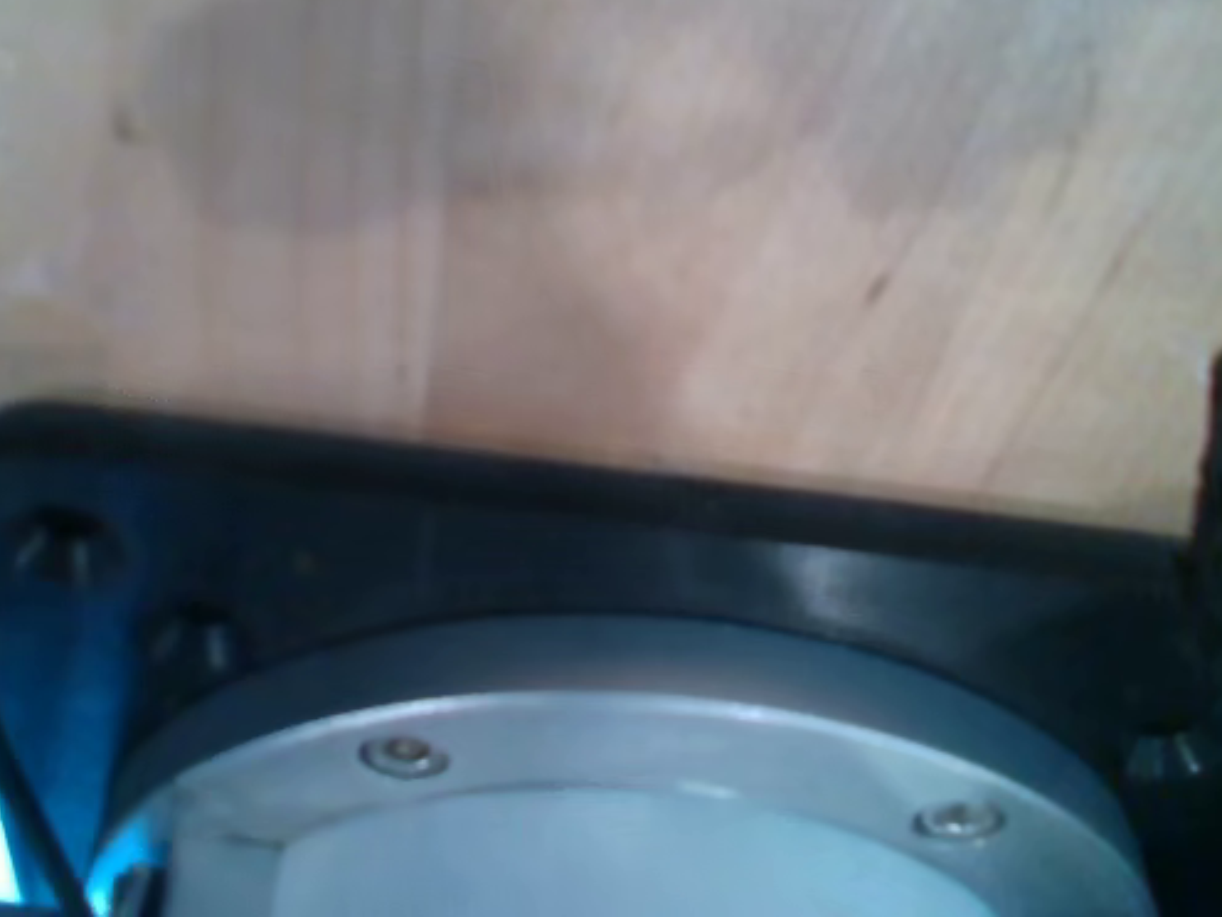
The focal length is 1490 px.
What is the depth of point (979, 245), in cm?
11.4
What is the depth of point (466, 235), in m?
0.117
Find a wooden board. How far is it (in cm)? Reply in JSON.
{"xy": [742, 104], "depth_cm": 10.7}
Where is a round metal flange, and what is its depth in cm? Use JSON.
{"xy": [774, 750], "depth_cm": 13.7}
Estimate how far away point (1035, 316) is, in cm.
11.9
